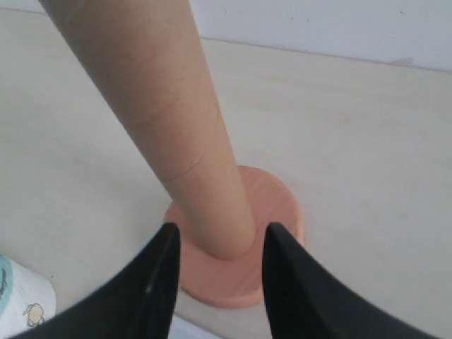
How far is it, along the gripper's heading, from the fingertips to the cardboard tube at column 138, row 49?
0.029 meters

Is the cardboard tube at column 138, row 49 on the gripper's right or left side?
left

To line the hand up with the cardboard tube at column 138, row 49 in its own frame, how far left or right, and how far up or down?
left 0.030 meters, up 0.064 meters

